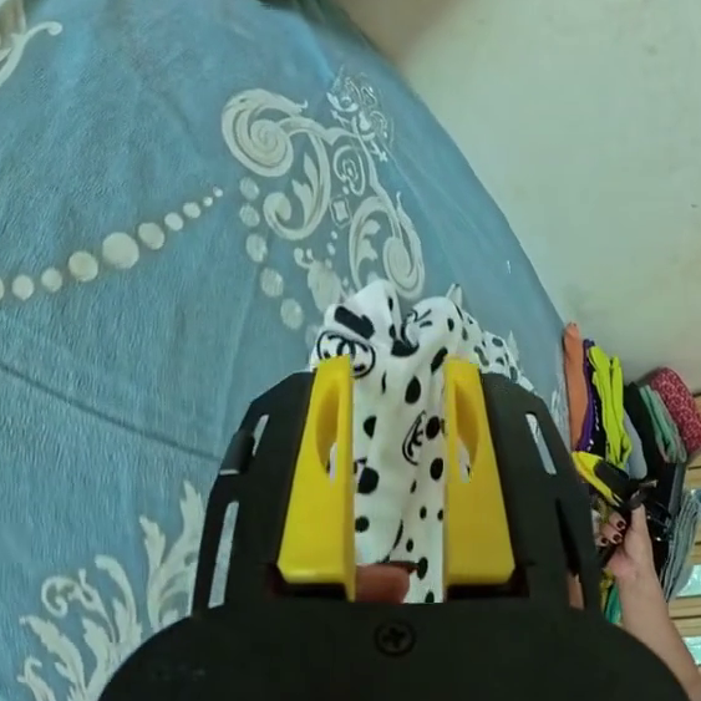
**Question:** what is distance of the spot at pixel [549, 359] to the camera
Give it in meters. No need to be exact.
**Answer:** 0.75m

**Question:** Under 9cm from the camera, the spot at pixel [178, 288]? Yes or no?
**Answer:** No

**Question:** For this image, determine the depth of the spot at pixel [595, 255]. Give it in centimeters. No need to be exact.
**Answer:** 72cm

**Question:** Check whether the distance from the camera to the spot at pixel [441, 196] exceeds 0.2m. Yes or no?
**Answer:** Yes

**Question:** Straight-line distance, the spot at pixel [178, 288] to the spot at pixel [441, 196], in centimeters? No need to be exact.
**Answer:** 39cm

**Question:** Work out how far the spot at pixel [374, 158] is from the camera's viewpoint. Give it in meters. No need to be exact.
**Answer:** 0.35m

